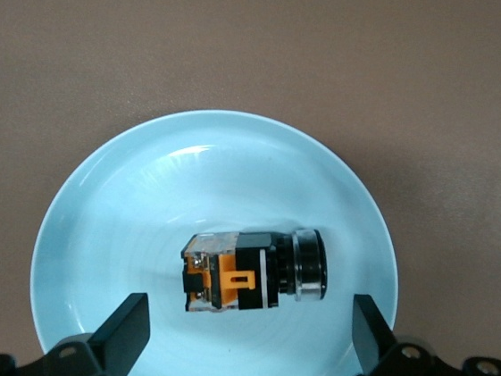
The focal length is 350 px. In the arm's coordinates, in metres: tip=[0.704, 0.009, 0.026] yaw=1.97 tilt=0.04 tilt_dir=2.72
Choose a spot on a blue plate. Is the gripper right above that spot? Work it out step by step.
Blue plate: pixel (189, 173)
Where the gripper would land: (250, 313)
Error right in the picture ≈ -0.032 m
Error up in the picture ≈ 0.067 m
Picture right, in the arm's axes = (cos(yaw), sin(yaw)) = (cos(1.97), sin(1.97)) = (-0.389, 0.921)
Picture up, in the arm's axes = (-sin(yaw), cos(yaw)) = (-0.921, -0.389)
Move = error right · picture right + error up · picture up = -0.032 · (-0.389, 0.921) + 0.067 · (-0.921, -0.389) = (-0.049, -0.056) m
Goal = tip + move = (0.704, 0.009) + (-0.049, -0.056) = (0.655, -0.047) m
Length of the move = √((-0.049)² + (-0.056)²) = 0.074 m
Lined up (within 0.02 m)? 0.074 ≥ 0.02, so no
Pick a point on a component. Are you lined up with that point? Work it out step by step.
Component: pixel (235, 270)
Where the gripper would land: (250, 313)
Error right in the picture ≈ -0.007 m
Error up in the picture ≈ 0.022 m
Picture right, in the arm's axes = (cos(yaw), sin(yaw)) = (cos(1.97), sin(1.97)) = (-0.389, 0.921)
Picture up, in the arm's axes = (-sin(yaw), cos(yaw)) = (-0.921, -0.389)
Move = error right · picture right + error up · picture up = -0.007 · (-0.389, 0.921) + 0.022 · (-0.921, -0.389) = (-0.018, -0.015) m
Goal = tip + move = (0.704, 0.009) + (-0.018, -0.015) = (0.686, -0.006) m
Length of the move = √((-0.018)² + (-0.015)²) = 0.023 m
Lined up (within 0.02 m)? 0.023 ≥ 0.02, so no
